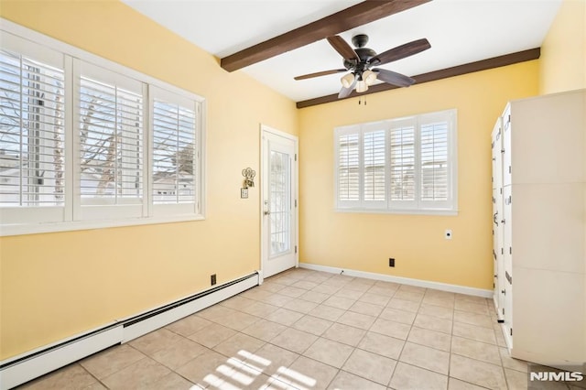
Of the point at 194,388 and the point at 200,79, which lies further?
the point at 200,79

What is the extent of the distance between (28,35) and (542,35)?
4.53 metres

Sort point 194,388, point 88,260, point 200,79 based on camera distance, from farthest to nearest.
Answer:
point 200,79, point 88,260, point 194,388

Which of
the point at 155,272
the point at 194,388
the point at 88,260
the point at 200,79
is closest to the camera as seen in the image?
the point at 194,388

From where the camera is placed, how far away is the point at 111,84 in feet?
7.57

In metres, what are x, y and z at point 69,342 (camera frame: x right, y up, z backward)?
(-1.66, -1.10, -2.01)

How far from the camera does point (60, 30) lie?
2006 millimetres

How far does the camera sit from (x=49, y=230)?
6.32 feet

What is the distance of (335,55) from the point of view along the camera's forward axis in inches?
125

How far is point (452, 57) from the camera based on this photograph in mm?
3234

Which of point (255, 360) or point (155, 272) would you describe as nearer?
point (255, 360)

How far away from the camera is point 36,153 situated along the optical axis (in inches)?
74.3

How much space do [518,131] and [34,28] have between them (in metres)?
3.57

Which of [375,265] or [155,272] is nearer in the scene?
[155,272]

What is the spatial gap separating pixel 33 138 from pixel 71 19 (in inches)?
38.2

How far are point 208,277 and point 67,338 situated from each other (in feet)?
4.35

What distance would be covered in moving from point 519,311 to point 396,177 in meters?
2.20

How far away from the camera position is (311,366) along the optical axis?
6.58ft

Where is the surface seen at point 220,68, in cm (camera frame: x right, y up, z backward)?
(-89, 156, -331)

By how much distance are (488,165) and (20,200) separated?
14.8ft

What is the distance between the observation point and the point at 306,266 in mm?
4730

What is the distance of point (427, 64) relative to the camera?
340cm

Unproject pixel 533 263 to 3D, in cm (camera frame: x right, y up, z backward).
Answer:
(177, -50, -198)
